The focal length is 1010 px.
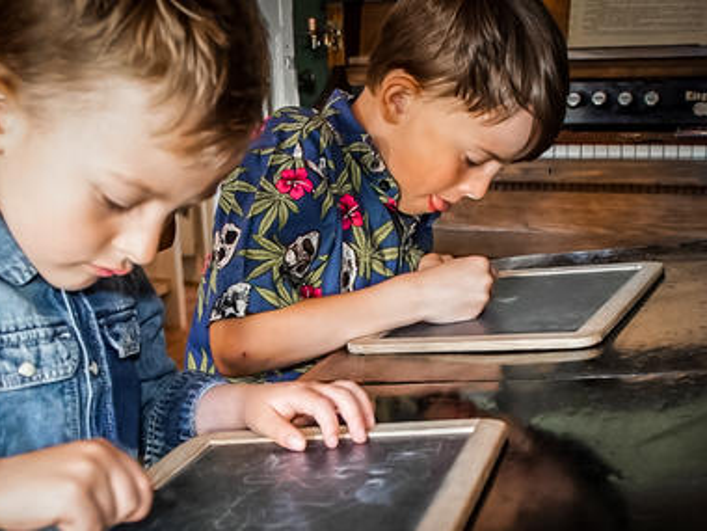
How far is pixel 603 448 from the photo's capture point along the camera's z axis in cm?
81

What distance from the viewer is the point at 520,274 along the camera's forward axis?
5.00 ft

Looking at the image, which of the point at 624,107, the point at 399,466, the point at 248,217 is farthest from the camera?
the point at 624,107

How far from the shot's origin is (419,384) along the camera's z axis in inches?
41.0

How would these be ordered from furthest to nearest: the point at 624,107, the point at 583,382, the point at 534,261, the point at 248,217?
the point at 624,107, the point at 534,261, the point at 248,217, the point at 583,382

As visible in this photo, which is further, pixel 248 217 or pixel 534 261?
pixel 534 261

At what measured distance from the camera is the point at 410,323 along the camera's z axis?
4.27 ft

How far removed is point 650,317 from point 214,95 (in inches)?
26.4

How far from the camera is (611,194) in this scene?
8.93 feet

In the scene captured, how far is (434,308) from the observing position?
129 cm

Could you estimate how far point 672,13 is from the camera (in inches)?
111

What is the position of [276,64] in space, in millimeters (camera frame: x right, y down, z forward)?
(-262, -681, 3427)

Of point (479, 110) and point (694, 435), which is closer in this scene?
point (694, 435)

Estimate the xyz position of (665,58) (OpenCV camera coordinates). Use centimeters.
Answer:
(87, -57, 283)

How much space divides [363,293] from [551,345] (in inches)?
11.2

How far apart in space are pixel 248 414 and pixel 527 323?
42cm

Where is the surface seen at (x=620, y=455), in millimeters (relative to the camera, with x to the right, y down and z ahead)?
(208, 148, 794)

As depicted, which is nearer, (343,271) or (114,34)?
(114,34)

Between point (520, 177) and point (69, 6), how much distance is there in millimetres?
2074

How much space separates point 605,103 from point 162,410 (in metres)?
2.08

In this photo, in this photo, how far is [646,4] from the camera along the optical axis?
283 centimetres

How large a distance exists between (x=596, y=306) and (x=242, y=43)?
2.04 ft

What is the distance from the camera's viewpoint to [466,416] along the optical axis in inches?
36.0
